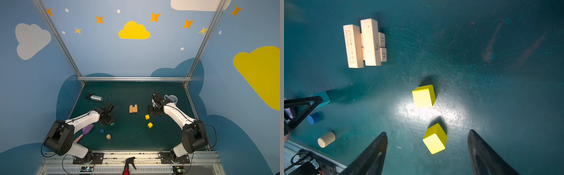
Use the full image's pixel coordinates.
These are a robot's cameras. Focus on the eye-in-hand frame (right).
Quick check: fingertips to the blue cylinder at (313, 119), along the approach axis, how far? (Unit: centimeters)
16.5
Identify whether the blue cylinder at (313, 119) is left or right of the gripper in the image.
left
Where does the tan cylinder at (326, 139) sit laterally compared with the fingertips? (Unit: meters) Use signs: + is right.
-0.286
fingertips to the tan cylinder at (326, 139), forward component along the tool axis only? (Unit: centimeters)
12.7
